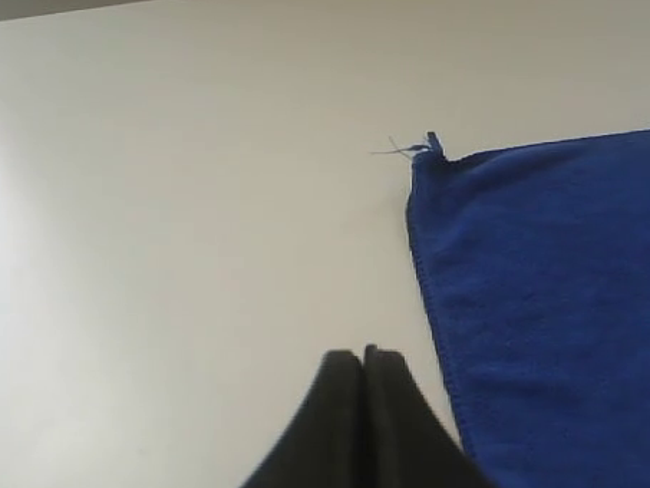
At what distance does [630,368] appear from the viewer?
1.148 ft

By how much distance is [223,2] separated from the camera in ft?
2.366

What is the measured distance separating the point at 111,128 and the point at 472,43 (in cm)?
31.1

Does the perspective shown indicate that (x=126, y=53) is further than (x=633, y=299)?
Yes

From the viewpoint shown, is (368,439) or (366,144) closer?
(368,439)

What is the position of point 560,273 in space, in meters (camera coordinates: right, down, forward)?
(0.133, 0.017, 0.396)

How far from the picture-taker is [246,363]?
38.4 centimetres

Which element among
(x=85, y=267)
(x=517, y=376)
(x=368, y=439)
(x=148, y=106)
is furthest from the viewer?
(x=148, y=106)

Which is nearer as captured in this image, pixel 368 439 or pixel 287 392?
pixel 368 439

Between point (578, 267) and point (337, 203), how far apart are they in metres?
0.159

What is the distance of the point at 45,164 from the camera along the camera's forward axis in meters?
0.537

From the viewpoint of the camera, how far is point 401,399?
0.098 metres

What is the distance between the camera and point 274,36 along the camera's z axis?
0.654m

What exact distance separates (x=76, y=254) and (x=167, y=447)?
16.2cm

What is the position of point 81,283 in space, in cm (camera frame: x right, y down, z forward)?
(-14.8, 2.4, 44.0)

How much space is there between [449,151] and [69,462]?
0.306m

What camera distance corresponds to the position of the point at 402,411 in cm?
9.5

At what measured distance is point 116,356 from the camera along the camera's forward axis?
0.397 m

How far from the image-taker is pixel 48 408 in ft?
1.236

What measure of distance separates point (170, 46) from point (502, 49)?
0.304 metres

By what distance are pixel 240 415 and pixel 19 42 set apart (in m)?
0.505

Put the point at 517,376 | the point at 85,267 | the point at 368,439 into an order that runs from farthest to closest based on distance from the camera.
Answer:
the point at 85,267, the point at 517,376, the point at 368,439

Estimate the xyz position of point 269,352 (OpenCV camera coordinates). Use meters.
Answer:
(-0.030, 0.059, 0.388)
